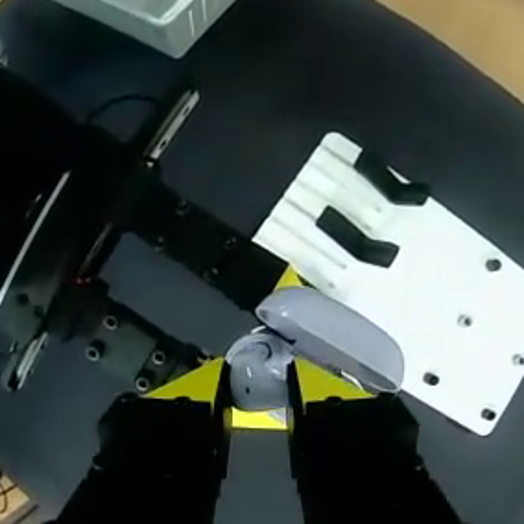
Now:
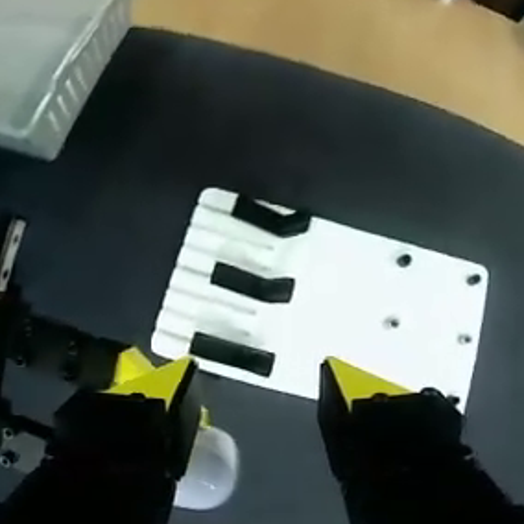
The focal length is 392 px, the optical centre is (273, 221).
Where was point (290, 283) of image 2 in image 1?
[394, 249]
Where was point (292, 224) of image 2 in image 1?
[410, 193]
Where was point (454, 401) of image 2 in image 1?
[490, 415]
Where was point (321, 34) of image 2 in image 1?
[443, 23]
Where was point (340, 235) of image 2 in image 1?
[445, 220]
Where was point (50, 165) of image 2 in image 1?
[174, 63]
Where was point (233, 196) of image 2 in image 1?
[356, 149]
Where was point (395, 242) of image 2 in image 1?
[490, 245]
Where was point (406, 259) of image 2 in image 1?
[496, 264]
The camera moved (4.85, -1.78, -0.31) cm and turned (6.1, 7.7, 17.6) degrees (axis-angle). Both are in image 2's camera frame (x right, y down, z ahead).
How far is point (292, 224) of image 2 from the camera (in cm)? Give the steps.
In image 1: (410, 193)
Lens distortion: too large to triangulate
Estimated depth ≈ 32.9 cm
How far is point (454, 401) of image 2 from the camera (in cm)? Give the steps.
In image 1: (490, 415)
Lens distortion: too large to triangulate
Estimated depth ≈ 31.3 cm
